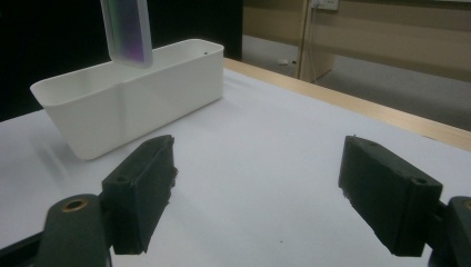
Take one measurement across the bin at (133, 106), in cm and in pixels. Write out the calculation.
Real size ~ 25.7 cm
Edges: (55, 123), (222, 75)
Size in pixels = sqrt((222 - 55)**2 + (123 - 75)**2) = 174 px
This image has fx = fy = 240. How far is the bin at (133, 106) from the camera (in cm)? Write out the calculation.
Distance = focal length * real size / size in pixels = 240 * 25.7 / 174 = 35.4 cm
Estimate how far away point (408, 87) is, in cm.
184.7
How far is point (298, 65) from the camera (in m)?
1.786
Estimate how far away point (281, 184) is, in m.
0.292
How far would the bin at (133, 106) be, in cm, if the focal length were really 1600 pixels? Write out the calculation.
Distance = focal length * real size / size in pixels = 1600 * 25.7 / 174 = 236.3 cm
